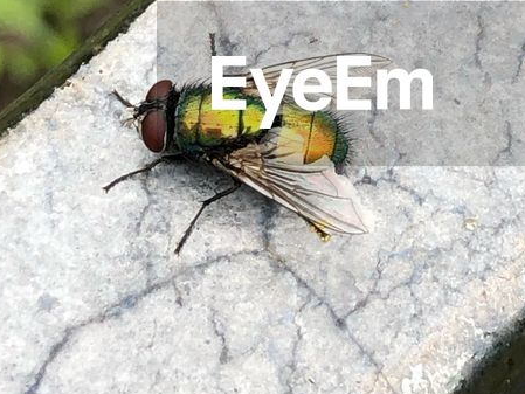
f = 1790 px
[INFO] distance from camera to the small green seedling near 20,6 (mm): 114
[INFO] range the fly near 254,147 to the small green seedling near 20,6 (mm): 38
